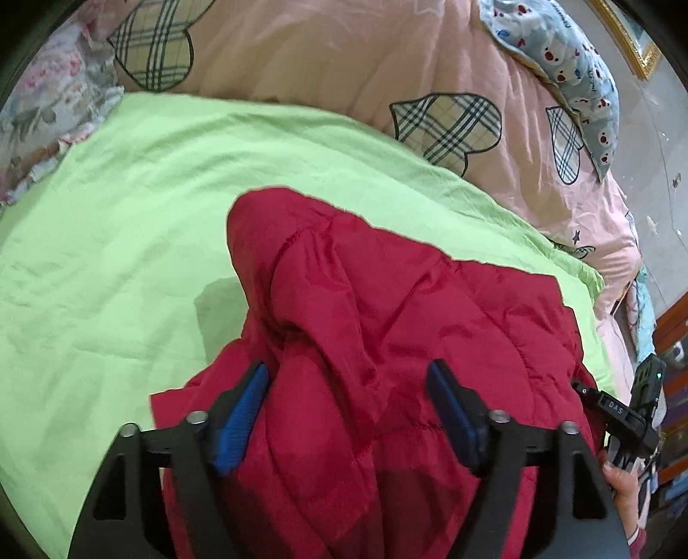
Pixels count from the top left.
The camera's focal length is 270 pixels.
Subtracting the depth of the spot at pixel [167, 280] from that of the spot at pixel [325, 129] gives 14.7 centimeters.
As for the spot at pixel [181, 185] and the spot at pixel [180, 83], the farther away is the spot at pixel [180, 83].
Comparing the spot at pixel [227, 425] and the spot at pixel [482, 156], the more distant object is the spot at pixel [482, 156].
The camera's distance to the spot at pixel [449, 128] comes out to 32.7 centimeters.
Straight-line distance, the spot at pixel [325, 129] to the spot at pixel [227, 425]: 36.5 centimeters.
